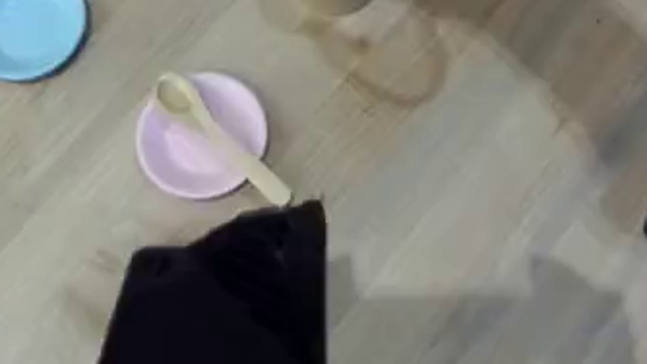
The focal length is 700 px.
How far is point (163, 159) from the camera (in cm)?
42.5
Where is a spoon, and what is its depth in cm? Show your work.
Location: (175, 93)
Endpoints: (159, 81), (292, 194)
Span in pixels = √((292 - 159)² + (194 - 81)²) = 175 px
Physical span ≈ 10.9 cm
Distance = focal length · physical span / span in pixels = 700 · 10.9 / 175 = 43.6 cm
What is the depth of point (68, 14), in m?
0.454
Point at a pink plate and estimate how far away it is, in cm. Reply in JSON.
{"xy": [181, 161], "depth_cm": 42.6}
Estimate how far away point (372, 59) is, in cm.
44.2
